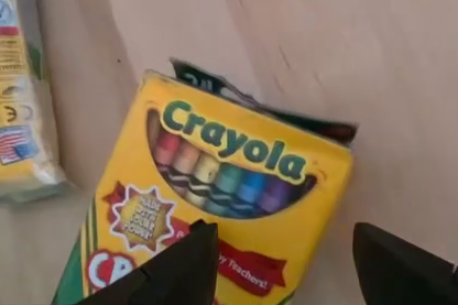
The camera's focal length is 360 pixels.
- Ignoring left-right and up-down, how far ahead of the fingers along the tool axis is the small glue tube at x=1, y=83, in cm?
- 3.9 centimeters.
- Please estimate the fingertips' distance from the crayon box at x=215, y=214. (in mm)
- 24 millimeters.
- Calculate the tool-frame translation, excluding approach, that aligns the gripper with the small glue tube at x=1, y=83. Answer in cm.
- 10.5 centimeters left, 4.4 centimeters up.
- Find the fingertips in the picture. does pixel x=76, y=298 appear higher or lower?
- Lower.
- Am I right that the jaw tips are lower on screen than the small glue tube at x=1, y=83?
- Yes.
